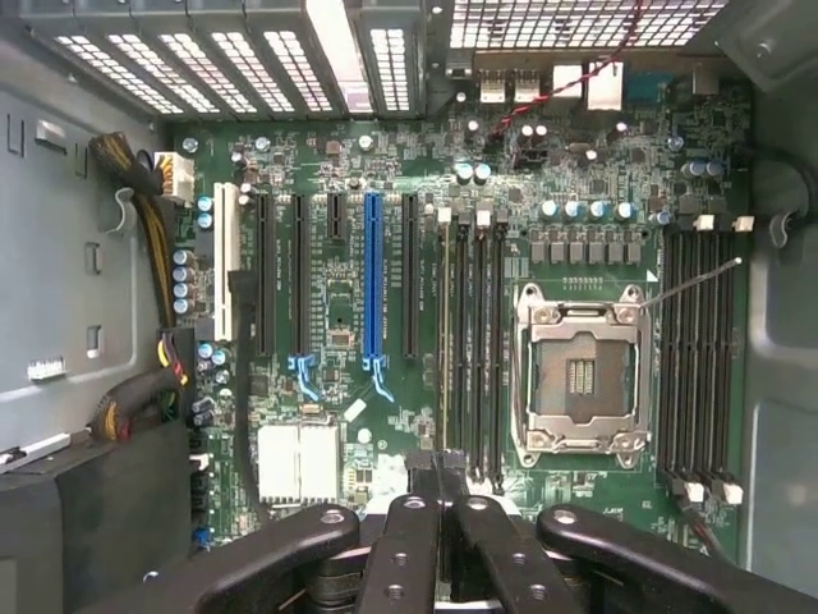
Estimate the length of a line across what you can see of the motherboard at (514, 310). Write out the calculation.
Actual span ~ 31.7 cm
Opposite edges: (177, 303), (745, 315)
Span in the image = sqrt((745 - 177)**2 + (315 - 303)**2) = 568 px
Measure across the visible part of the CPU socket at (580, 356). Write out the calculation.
Actual span ~ 8.3 cm
Opposite edges: (578, 452), (582, 302)
Span in the image = sqrt((582 - 578)**2 + (452 - 302)**2) = 150 px
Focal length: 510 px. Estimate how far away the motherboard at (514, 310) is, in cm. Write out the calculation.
Depth = focal length * actual span / span in the image = 510 * 31.7 / 568 = 28.5 cm
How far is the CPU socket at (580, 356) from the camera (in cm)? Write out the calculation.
Depth = focal length * actual span / span in the image = 510 * 8.3 / 150 = 28.2 cm
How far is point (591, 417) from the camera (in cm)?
27.9
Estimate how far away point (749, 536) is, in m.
0.276
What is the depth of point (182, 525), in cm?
25.8
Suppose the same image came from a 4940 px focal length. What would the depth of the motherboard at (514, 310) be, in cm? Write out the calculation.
Depth = focal length * actual span / span in the image = 4940 * 31.7 / 568 = 275.7 cm
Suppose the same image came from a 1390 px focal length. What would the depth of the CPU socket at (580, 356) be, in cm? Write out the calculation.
Depth = focal length * actual span / span in the image = 1390 * 8.3 / 150 = 76.9 cm
